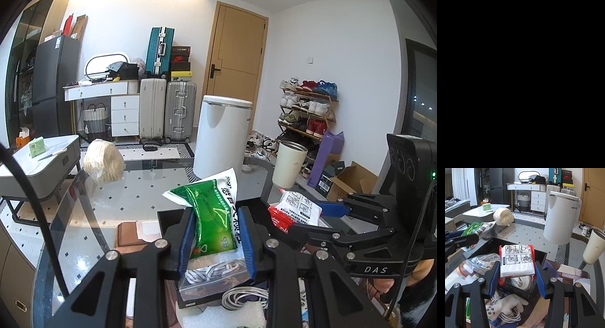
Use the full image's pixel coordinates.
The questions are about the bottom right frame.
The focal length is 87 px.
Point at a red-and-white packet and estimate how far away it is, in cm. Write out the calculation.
Position in the image: (517, 261)
Endpoints: (500, 265), (534, 263)
Size in the image = sqrt((534 - 500)^2 + (265 - 263)^2) = 34 px
Actual size: about 4.2 cm
Depth = focal length * actual size / size in the image = 87 * 4.2 / 34 = 10.7 cm
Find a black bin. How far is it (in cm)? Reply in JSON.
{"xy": [539, 253], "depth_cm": 22.0}
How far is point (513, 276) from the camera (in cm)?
9.9
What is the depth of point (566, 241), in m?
0.360
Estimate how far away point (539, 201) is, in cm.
176.4
